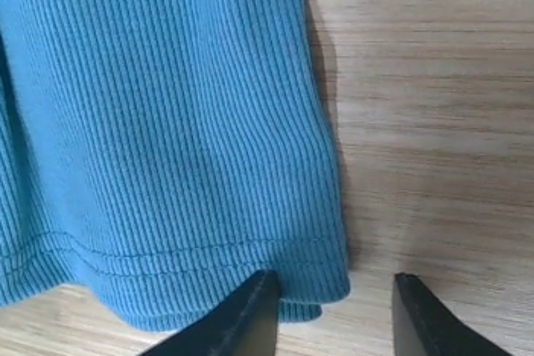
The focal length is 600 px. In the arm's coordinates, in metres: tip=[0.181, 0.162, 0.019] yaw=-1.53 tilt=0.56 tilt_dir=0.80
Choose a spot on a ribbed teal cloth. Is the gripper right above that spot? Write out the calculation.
Ribbed teal cloth: at (89, 6)
Spot straight below the gripper: (331, 282)
Offset right in the picture ≈ -0.058 m
Offset up in the picture ≈ 0.063 m
Picture right, in the arm's axes = (cos(yaw), sin(yaw)) = (cos(-1.53), sin(-1.53)) = (0.041, -0.999)
Picture up, in the arm's axes = (-sin(yaw), cos(yaw)) = (0.999, 0.041)
Move = offset right * picture right + offset up * picture up = -0.058 * (0.041, -0.999) + 0.063 * (0.999, 0.041) = (0.061, 0.061) m
Goal = tip + move = (0.181, 0.162) + (0.061, 0.061) = (0.242, 0.223) m
Distance to move = sqrt(0.061^2 + 0.061^2) = 0.086 m
Lined up (within 0.02 m)? 0.086 >= 0.02, so no
